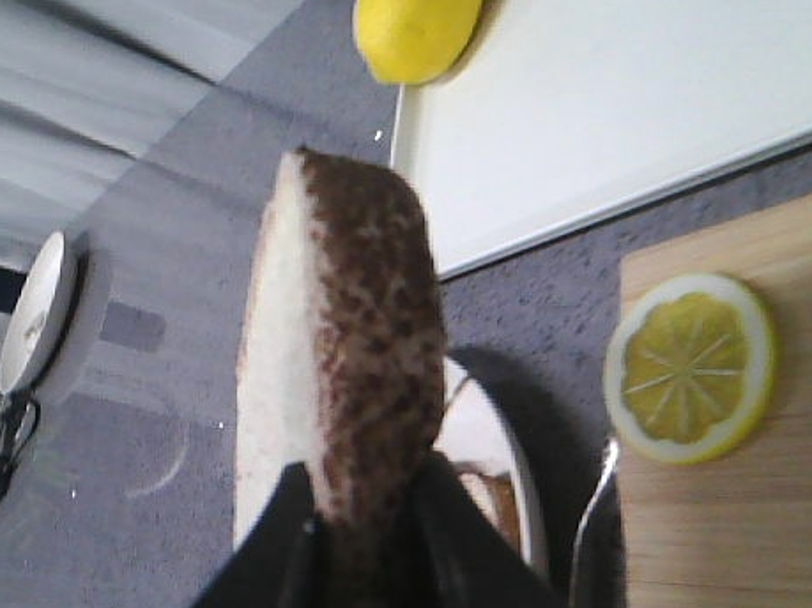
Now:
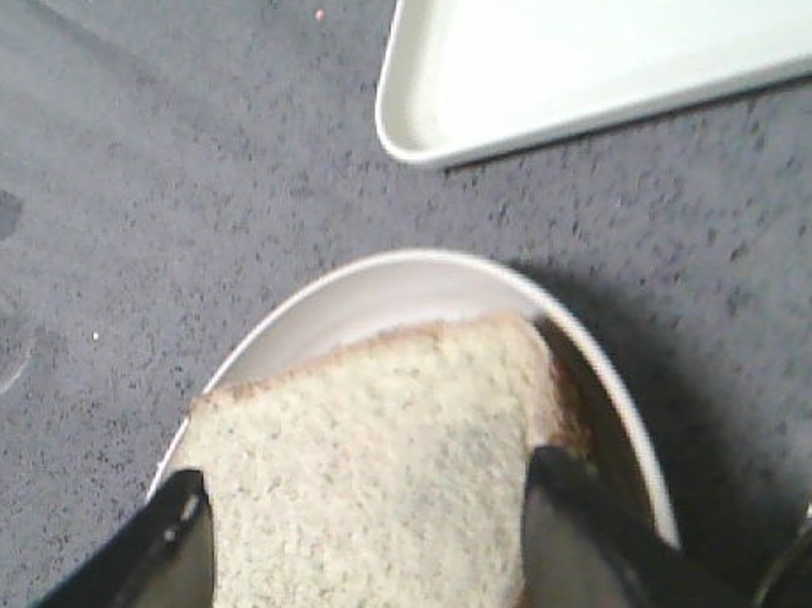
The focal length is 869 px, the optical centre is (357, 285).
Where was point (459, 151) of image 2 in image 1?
hidden
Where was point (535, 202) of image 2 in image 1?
[478, 305]
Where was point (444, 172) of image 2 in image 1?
hidden
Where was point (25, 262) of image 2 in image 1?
[168, 375]
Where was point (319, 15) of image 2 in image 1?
hidden
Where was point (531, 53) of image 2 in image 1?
[473, 205]
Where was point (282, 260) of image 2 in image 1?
hidden
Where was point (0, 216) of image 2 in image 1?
[149, 334]
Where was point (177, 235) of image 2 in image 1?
hidden
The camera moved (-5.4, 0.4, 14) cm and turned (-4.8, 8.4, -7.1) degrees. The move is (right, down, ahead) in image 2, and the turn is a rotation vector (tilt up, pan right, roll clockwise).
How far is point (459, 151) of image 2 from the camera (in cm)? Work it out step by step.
Match in image 1: hidden, so can't triangulate
Estimated depth ~ 26.4 cm
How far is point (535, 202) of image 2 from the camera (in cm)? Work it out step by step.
Match in image 1: (478, 305)
Lens distortion: small
Without the rotation = (478, 305) rotated by (4.8, -8.4, 7.1) degrees = (351, 239)
Parallax in x = 351 - 535 = -184 px
Pixels from centre = 351 - 357 = -6 px
Depth = (focal length * move right - pixels from centre * move ahead) / parallax = (869 * (-5.4) - (-6) * 14) / (-184) = (-4692.6 - (-84)) / (-184) = -4608.6 / (-184) = 25.0 cm
